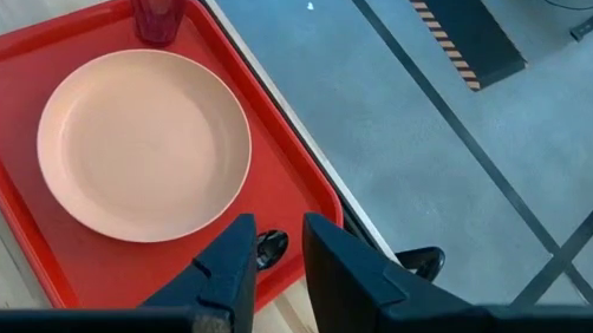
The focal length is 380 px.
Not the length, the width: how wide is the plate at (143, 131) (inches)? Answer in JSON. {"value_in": 9.8}
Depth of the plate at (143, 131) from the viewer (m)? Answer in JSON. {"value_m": 0.496}
